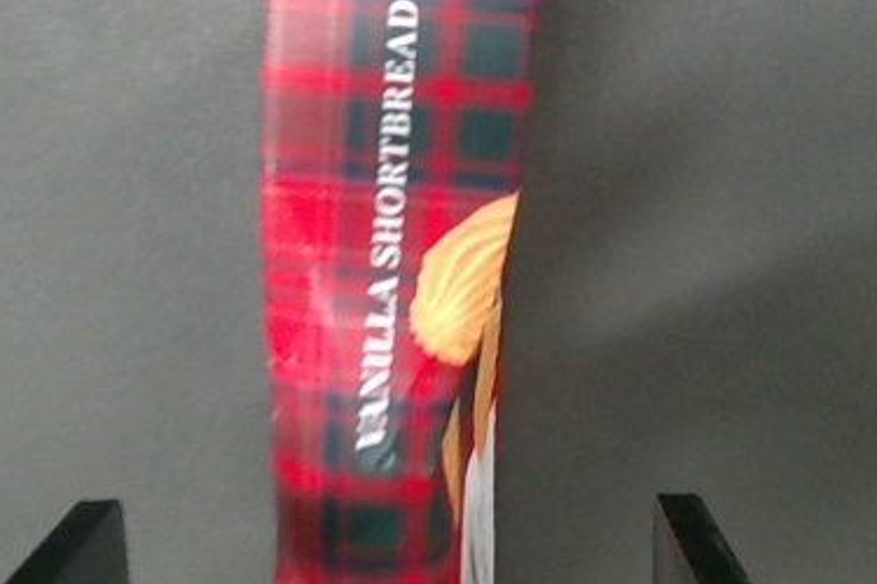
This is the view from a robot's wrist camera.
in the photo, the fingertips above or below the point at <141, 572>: Above.
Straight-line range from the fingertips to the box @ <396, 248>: 2.2 inches.
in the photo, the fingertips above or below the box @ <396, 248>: Below.
